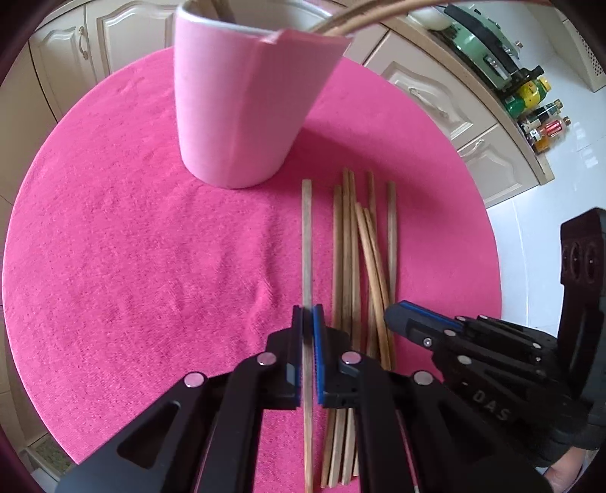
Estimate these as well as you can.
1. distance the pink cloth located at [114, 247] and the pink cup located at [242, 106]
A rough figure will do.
11 cm
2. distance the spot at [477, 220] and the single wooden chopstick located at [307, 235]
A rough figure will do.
26 cm
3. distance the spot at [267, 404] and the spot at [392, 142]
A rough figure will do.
25 cm
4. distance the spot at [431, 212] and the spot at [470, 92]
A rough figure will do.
48 cm
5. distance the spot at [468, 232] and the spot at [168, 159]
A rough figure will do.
31 cm
